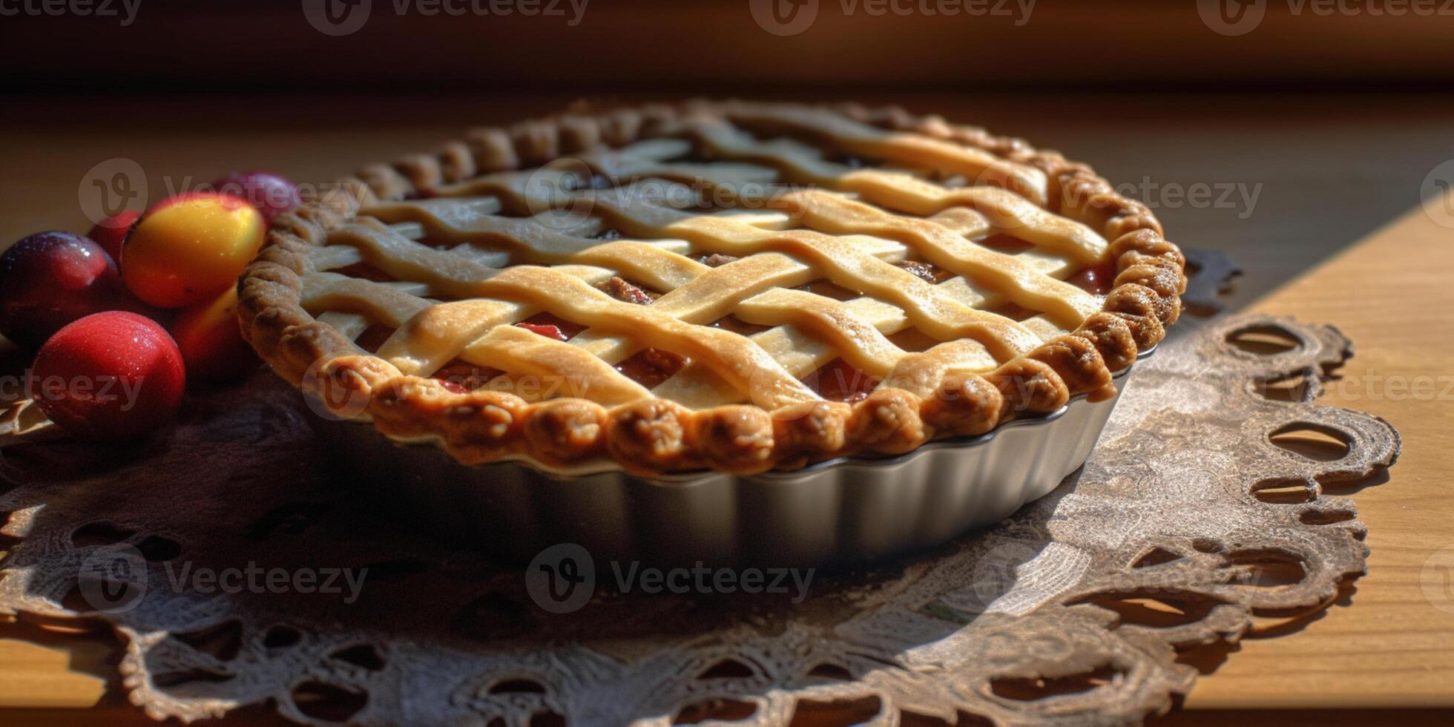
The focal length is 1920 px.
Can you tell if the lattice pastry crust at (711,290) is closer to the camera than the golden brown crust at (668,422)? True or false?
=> False.
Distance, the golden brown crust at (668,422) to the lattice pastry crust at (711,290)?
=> I'd say 7.9 centimetres.
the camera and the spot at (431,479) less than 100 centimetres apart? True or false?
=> True.
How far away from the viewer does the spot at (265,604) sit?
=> I'd estimate 48.4 centimetres.
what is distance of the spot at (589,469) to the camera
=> It's 46.8 centimetres away.
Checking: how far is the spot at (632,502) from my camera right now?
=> Close to 47.6 centimetres.
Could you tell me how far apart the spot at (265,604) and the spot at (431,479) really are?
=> I get 5.2 centimetres.
